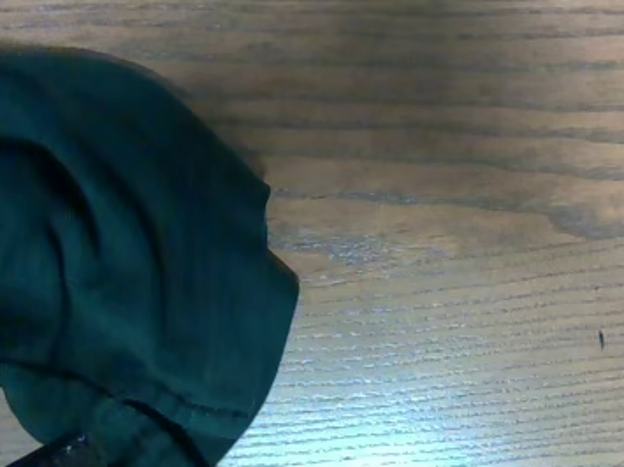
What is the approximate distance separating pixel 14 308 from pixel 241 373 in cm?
7.1

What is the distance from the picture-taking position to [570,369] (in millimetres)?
196

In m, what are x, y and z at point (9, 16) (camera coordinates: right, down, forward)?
(-0.104, -0.075, 0.209)

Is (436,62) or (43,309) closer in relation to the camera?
(43,309)

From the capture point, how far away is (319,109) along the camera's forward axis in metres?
0.204

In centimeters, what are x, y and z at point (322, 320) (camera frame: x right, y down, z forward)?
(0.4, 3.1, 20.0)

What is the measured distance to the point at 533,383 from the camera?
0.642 ft

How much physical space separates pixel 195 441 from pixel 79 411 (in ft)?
0.126

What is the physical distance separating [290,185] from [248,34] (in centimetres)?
5.5

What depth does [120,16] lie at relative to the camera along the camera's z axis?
0.683ft

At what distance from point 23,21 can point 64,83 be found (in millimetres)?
36

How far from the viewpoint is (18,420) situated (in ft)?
0.611

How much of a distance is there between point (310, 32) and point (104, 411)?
0.147m

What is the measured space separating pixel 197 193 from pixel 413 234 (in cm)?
7.5

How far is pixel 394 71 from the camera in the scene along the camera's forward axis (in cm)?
20.4

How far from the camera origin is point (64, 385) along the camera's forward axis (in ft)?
0.617

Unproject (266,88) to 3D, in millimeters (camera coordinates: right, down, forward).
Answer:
(-15, -51, 205)

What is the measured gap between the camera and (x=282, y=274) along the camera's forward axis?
0.647 feet

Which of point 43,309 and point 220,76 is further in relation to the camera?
point 220,76

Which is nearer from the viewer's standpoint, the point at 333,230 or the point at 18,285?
the point at 18,285

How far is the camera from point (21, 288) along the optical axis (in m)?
0.179
